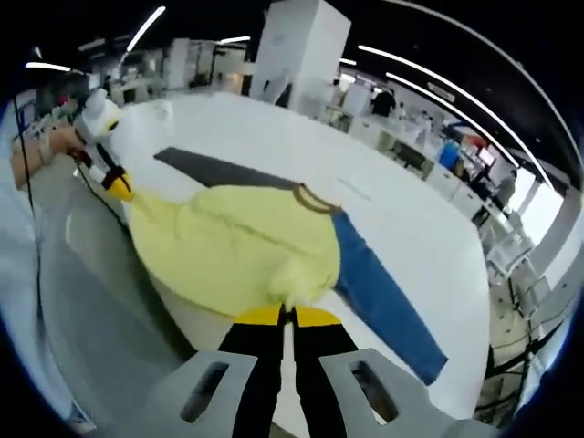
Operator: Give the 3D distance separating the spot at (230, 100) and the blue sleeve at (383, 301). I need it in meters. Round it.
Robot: Roughly 1.57 meters.
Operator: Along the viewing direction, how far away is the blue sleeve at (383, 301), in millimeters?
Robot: Roughly 308 millimeters.
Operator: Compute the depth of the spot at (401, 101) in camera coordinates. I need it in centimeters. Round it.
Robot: Roughly 476 centimeters.
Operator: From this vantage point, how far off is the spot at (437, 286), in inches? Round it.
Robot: Roughly 14 inches.
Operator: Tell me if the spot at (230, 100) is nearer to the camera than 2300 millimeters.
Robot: Yes.
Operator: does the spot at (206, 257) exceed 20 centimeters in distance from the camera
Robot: Yes.
